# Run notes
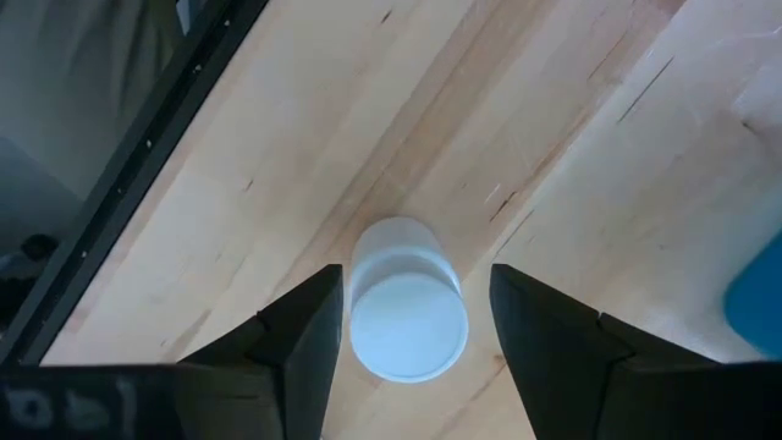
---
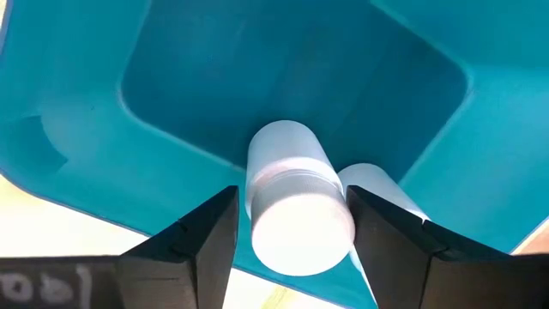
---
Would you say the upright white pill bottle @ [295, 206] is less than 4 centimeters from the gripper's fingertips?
yes
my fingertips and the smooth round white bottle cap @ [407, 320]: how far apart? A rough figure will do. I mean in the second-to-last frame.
1 centimeter
